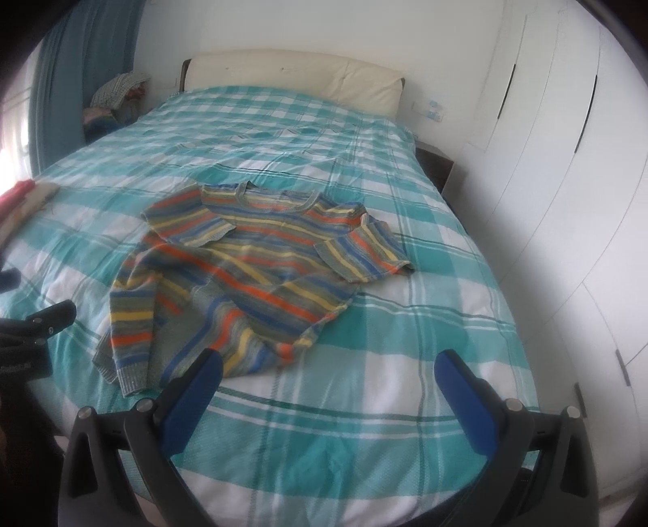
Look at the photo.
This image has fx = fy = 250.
(1) From where this photo was taken, how far away is the spot at pixel (524, 164), in centimetres?
Solution: 92.0 cm
(2) Which one is deeper in the image, the spot at pixel (420, 283) or the spot at pixel (170, 249)?
Solution: the spot at pixel (420, 283)
(3) Does the spot at pixel (239, 252) or the spot at pixel (261, 363) sit farther from the camera?
Solution: the spot at pixel (239, 252)
(4) Work out which of the spot at pixel (337, 296) and the spot at pixel (240, 188) is closer to the camera.
Solution: the spot at pixel (337, 296)
(5) Please determine how far apart the spot at pixel (240, 188) and the spot at pixel (337, 296) are. (Unit: centimetres)
Solution: 33.7 cm
(6) Kindly provide the distance between the spot at pixel (170, 249) and the spot at pixel (524, 164). (Unit: centimetres)
Solution: 153.5 cm
